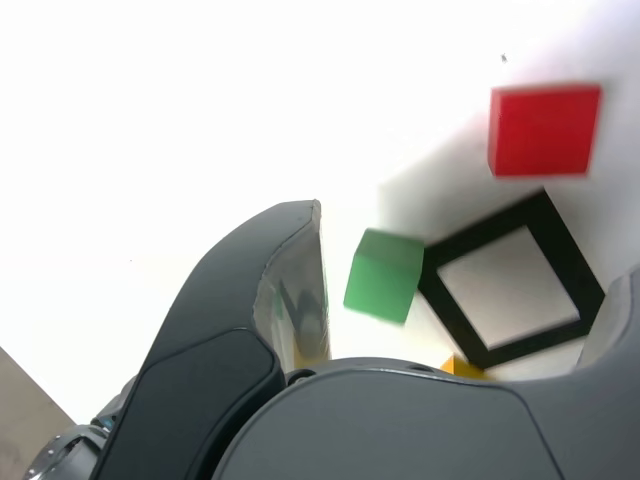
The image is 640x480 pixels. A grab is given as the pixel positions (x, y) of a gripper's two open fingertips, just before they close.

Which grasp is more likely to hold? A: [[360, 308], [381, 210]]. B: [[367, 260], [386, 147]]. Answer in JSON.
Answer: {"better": "A", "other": "finger_hits_object"}

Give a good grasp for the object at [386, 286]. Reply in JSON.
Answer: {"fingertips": [[341, 254], [432, 280]]}

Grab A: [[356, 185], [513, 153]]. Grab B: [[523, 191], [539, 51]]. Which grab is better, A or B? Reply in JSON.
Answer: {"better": "B", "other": "finger_hits_object"}

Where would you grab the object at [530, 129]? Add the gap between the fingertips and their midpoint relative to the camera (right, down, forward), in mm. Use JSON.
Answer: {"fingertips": [[467, 130], [601, 122]], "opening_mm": 63, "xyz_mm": [112, -59, 202]}

